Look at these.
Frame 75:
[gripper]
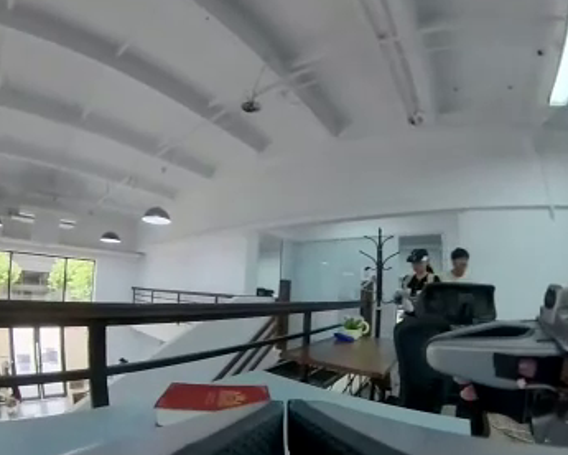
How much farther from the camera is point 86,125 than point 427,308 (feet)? 9 ft
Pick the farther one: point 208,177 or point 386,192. point 208,177
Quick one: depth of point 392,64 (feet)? 8 ft
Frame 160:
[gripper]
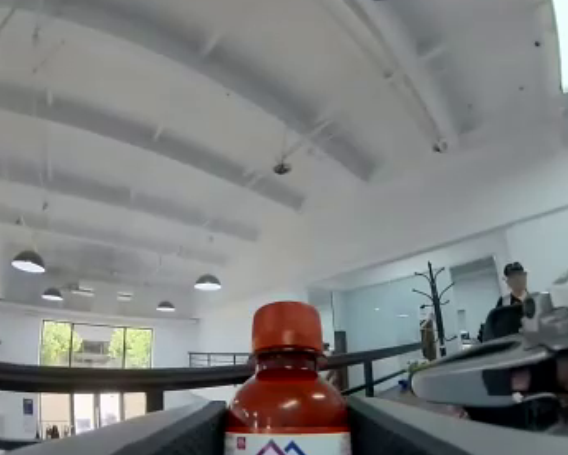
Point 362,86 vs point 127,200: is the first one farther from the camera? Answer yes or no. no
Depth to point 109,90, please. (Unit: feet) 9 ft
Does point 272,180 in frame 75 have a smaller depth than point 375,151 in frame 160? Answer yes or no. no
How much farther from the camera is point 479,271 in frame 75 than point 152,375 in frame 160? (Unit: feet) 7 ft
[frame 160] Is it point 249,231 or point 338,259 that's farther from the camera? point 249,231
